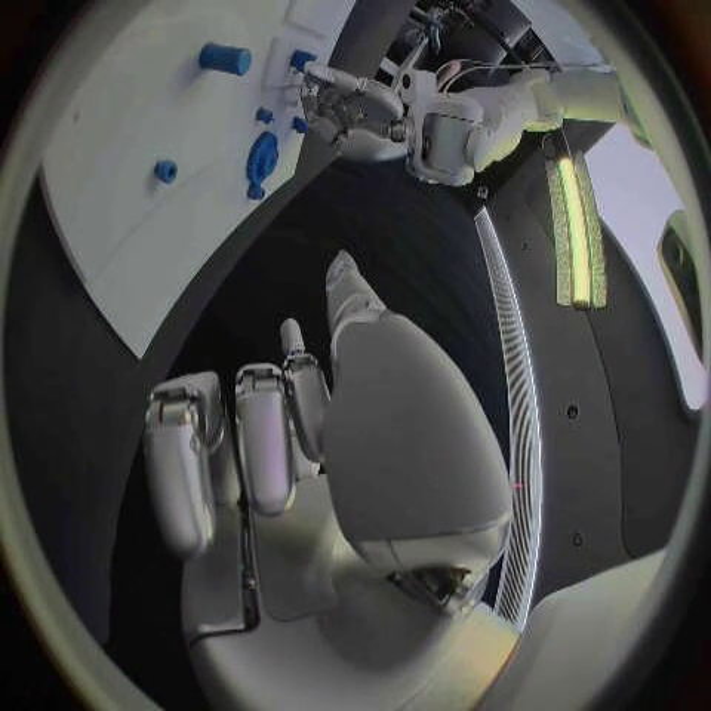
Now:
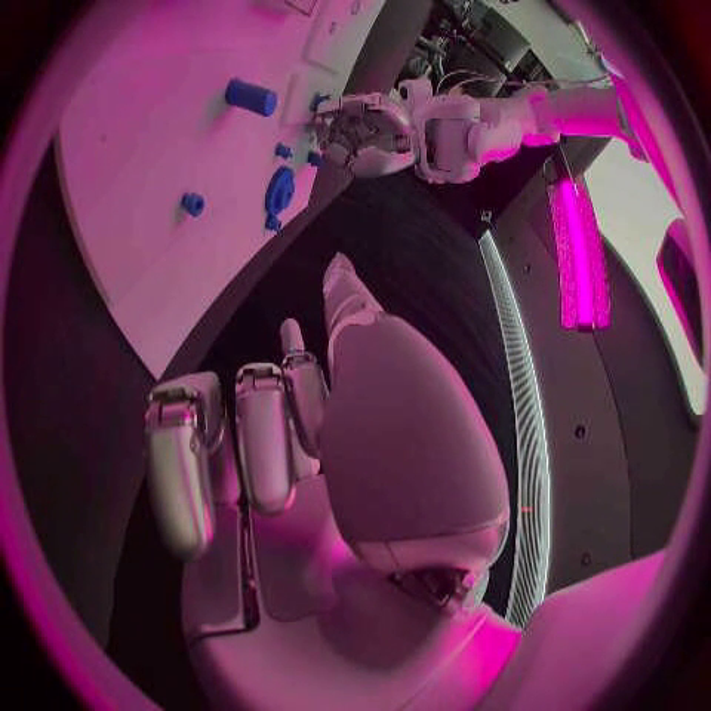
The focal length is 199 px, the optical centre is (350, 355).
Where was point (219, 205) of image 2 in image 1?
[195, 171]
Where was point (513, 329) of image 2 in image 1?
[507, 306]
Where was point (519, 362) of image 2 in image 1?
[513, 341]
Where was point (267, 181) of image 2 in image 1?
[248, 147]
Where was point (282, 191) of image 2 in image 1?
[265, 159]
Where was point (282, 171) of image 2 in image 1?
[264, 137]
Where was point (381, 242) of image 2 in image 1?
[374, 215]
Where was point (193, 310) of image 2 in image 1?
[173, 283]
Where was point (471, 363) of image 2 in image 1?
[465, 339]
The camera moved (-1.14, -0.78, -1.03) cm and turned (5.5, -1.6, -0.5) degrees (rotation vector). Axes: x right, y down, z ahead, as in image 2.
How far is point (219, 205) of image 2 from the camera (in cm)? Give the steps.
Same point in image 1: (195, 171)
Lens distortion: too large to triangulate
Depth by eye ≈ 15.1 cm
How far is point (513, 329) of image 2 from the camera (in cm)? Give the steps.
Same point in image 1: (507, 306)
Lens distortion: too large to triangulate
Depth by eye ≈ 138.2 cm
